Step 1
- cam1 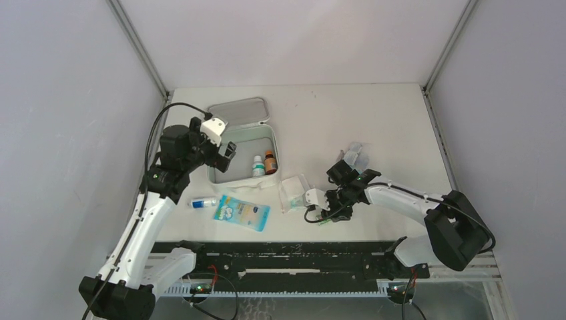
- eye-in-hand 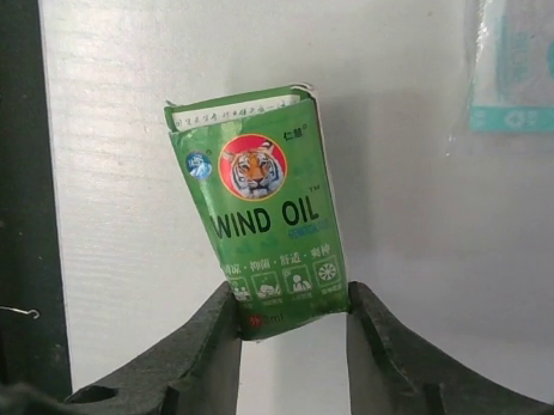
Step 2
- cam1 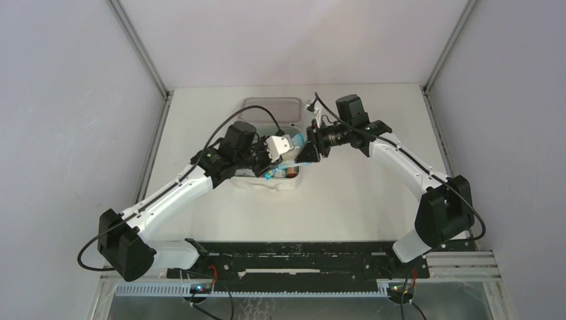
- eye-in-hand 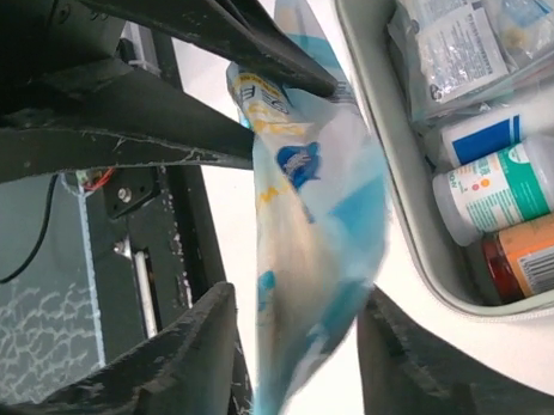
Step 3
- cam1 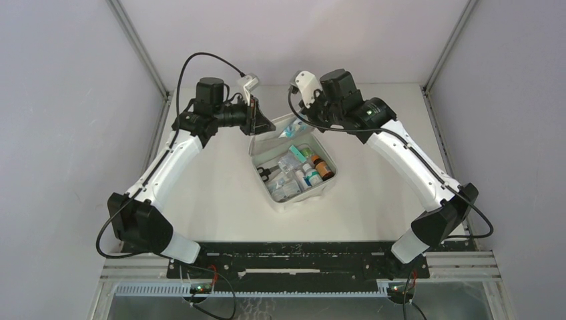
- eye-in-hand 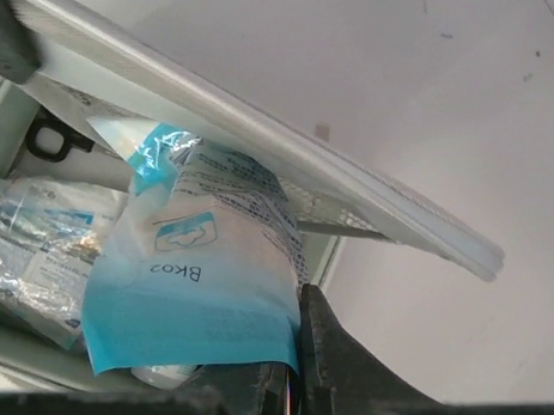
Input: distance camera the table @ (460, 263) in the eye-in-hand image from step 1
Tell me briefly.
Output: Approximately 15.9 centimeters.
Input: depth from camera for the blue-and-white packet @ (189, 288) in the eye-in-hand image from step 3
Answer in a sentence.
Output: It's roughly 10.0 centimeters from the lens.
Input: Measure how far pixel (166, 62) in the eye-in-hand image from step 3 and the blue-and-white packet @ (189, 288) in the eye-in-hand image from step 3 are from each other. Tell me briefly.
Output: Just about 6.9 centimeters.
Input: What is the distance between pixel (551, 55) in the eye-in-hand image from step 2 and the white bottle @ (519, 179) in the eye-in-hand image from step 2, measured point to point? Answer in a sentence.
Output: I get 8.0 centimeters.
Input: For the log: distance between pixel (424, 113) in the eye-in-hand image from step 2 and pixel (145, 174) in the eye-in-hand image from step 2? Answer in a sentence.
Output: That's roughly 28.9 centimeters.
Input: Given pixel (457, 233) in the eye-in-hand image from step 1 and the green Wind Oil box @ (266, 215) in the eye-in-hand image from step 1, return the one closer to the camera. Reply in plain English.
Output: The green Wind Oil box @ (266, 215) in the eye-in-hand image from step 1, it seems.
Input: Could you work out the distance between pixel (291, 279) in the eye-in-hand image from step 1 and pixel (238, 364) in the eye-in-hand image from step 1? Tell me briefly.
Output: 2.8 centimeters or so.
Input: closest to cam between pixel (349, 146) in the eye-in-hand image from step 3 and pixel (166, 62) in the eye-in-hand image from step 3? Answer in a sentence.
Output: Pixel (166, 62) in the eye-in-hand image from step 3 is nearer.
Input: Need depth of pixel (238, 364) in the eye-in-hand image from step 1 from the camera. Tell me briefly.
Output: Around 13.0 centimeters.
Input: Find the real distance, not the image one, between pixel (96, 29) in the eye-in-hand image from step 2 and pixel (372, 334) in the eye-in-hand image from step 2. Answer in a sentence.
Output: That's roughly 13.8 centimeters.
